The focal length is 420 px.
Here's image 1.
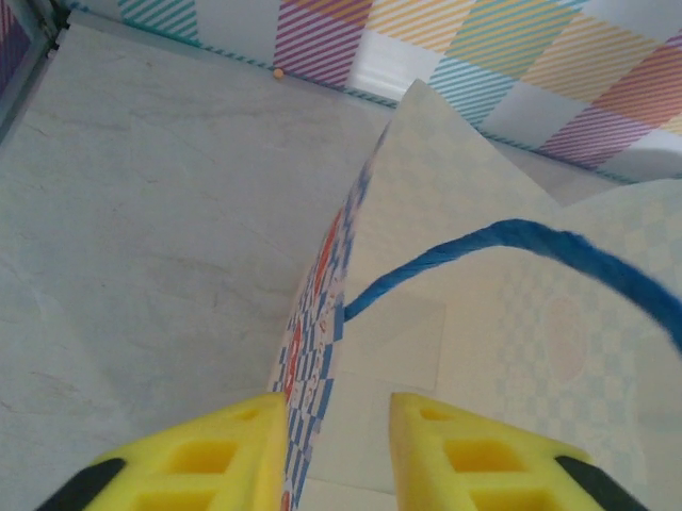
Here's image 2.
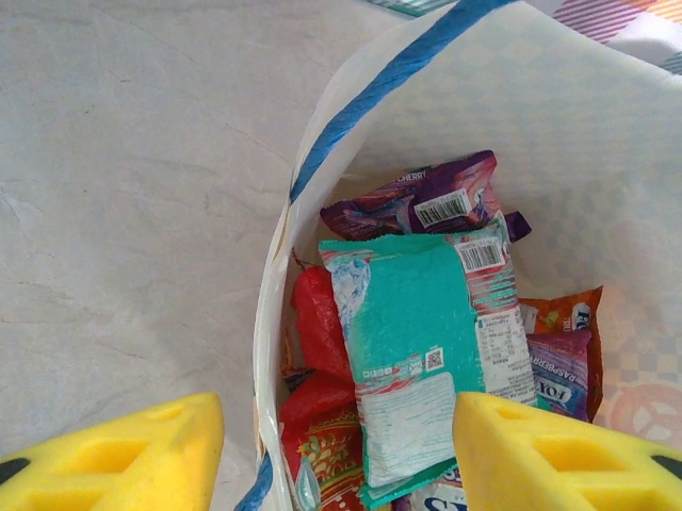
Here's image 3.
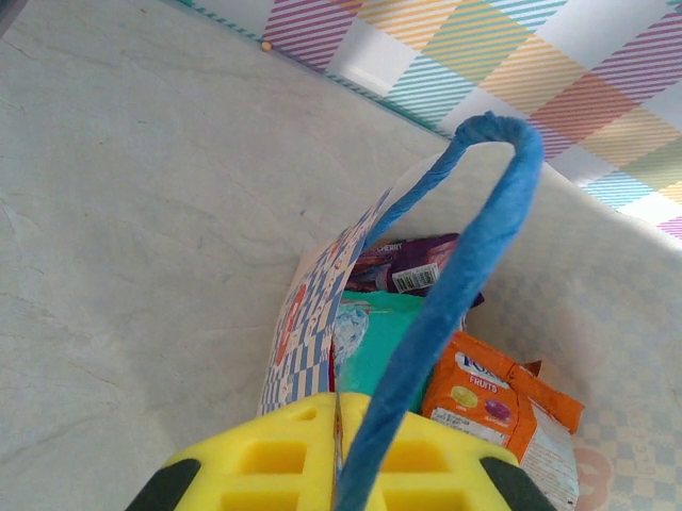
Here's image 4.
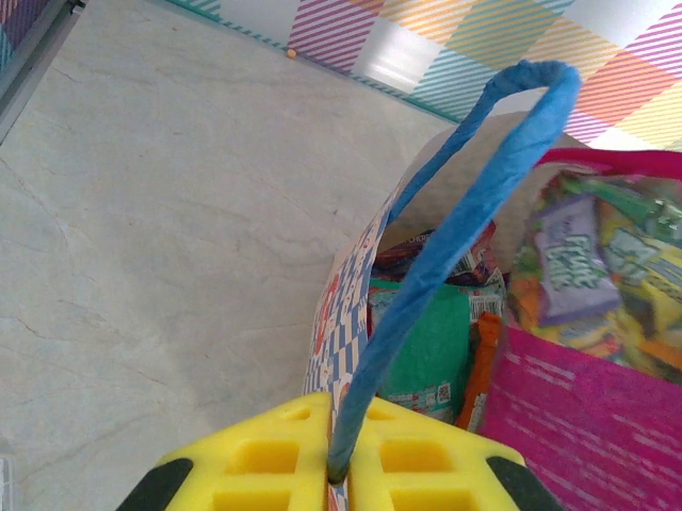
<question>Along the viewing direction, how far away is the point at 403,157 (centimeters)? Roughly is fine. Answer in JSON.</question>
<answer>{"answer_cm": 52}</answer>
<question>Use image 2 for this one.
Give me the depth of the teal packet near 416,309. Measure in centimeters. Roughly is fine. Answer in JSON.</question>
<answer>{"answer_cm": 23}</answer>
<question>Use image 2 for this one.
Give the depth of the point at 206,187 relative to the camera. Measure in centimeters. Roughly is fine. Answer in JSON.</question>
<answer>{"answer_cm": 38}</answer>
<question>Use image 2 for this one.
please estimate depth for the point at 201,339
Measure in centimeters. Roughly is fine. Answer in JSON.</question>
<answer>{"answer_cm": 35}</answer>
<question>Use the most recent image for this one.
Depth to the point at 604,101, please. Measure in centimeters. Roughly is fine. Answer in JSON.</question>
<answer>{"answer_cm": 53}</answer>
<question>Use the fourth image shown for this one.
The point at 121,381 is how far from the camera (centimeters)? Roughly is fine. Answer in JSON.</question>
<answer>{"answer_cm": 34}</answer>
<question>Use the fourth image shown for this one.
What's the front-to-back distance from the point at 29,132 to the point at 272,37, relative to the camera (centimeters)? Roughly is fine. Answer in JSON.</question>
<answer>{"answer_cm": 14}</answer>
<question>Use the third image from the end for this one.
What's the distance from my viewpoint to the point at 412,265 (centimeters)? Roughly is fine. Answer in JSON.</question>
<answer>{"answer_cm": 23}</answer>
